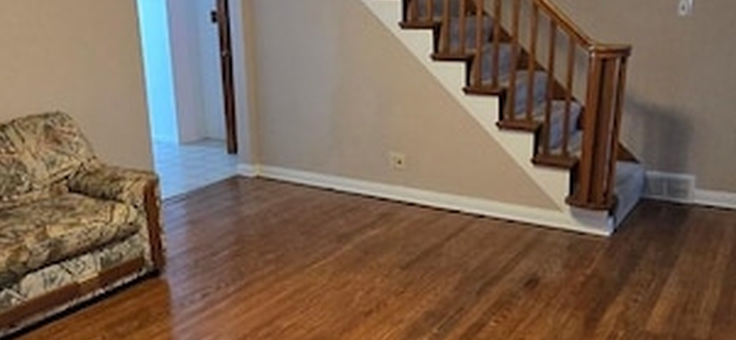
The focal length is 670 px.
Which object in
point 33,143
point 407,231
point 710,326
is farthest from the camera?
point 407,231

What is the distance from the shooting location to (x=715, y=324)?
2763 millimetres

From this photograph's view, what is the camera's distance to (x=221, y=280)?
10.5 feet

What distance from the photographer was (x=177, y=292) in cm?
307

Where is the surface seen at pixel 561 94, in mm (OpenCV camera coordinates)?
(1287, -511, 4550)

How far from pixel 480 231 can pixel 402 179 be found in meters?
0.79

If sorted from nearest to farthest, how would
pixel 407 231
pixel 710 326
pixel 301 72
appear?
pixel 710 326 < pixel 407 231 < pixel 301 72

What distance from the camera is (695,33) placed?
415 cm

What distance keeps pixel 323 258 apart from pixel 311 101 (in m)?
1.58

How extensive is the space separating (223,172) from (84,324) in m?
2.58

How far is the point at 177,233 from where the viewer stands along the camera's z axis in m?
3.85

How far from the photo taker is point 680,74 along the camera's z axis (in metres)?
4.25

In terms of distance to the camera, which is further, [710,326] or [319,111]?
[319,111]

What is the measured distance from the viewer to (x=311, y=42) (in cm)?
461

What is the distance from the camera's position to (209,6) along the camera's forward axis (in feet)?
20.0

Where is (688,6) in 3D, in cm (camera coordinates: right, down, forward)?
(194, -100, 414)

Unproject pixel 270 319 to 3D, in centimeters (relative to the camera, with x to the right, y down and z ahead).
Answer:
(-42, 63, 281)

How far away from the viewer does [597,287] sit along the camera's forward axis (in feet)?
10.2

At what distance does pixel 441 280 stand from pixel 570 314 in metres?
0.62

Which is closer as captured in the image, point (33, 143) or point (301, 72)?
point (33, 143)

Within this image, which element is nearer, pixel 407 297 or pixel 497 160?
pixel 407 297

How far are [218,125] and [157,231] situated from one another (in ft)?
11.2

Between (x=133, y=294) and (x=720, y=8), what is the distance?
12.0 ft
